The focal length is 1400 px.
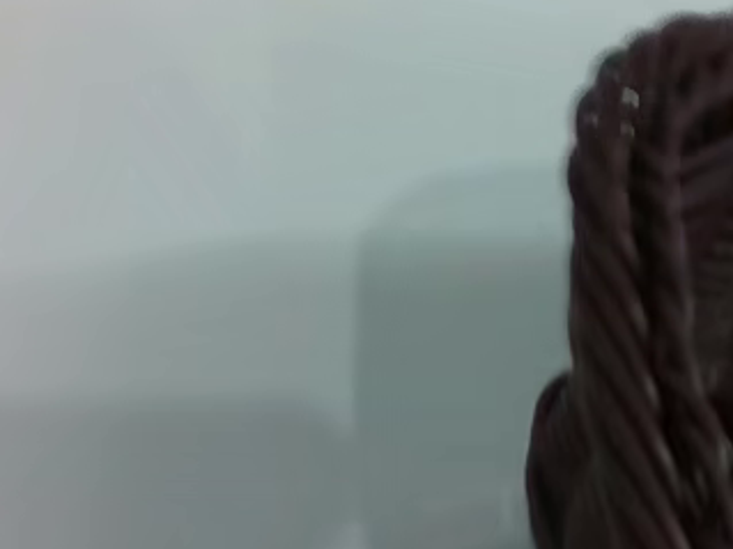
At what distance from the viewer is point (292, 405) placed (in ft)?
0.99

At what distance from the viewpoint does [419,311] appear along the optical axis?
316 mm

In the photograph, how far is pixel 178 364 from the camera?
30.1cm

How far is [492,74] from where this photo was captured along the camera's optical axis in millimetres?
350

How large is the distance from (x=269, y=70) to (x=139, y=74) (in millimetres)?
31

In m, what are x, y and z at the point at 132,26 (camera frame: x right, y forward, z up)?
(-0.056, 0.339, 0.059)

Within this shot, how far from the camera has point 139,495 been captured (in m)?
0.29

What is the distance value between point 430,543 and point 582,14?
0.487ft

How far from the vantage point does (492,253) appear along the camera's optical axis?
1.071ft

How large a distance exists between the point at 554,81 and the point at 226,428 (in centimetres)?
12.5

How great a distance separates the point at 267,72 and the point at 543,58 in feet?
0.23

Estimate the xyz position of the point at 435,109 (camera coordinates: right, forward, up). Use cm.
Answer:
(1.7, 34.2, 4.0)

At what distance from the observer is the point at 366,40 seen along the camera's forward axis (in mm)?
348

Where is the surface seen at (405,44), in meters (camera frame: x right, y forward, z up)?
(0.010, 0.349, 0.057)

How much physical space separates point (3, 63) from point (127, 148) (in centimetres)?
3.5

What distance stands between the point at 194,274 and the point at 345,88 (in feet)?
0.21

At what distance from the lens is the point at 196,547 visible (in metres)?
0.28

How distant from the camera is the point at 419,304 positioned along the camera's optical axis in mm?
317
